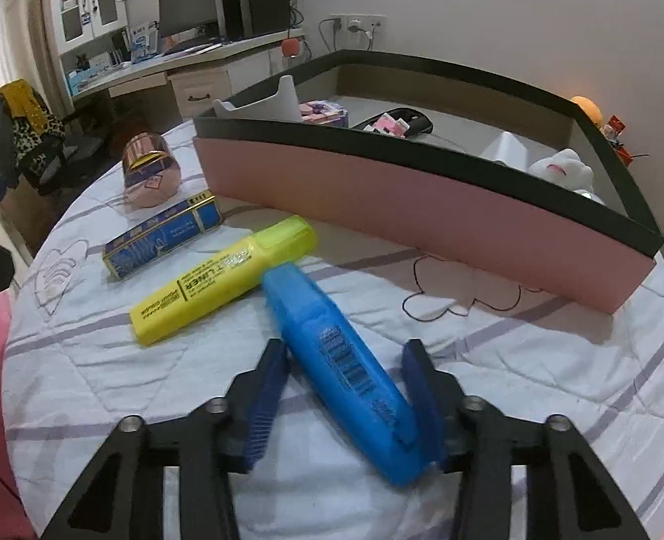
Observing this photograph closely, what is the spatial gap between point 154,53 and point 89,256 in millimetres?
1987

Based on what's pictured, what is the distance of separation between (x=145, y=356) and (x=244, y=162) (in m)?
0.118

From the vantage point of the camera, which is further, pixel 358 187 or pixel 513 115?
pixel 513 115

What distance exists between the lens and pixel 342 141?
5.19 inches

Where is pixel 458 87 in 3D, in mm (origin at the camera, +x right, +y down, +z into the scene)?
(131, -193, 260)

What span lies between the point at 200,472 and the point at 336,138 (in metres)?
0.136

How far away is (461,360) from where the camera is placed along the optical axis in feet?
0.369

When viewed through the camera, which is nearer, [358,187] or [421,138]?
[358,187]

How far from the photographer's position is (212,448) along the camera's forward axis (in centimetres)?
6.0

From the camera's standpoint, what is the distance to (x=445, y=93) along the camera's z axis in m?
0.269

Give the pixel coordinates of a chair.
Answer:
(28, 130)

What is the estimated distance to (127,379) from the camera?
0.109 m

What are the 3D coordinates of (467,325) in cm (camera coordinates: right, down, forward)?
(5.9, 2.4, 12.3)

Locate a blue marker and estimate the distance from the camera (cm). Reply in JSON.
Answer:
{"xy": [344, 368], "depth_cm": 10.1}

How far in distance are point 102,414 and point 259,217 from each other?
0.139m

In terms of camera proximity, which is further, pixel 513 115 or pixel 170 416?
pixel 513 115

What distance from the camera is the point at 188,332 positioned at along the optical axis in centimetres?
12.7

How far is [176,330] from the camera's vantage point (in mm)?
128

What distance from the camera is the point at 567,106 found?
210 millimetres
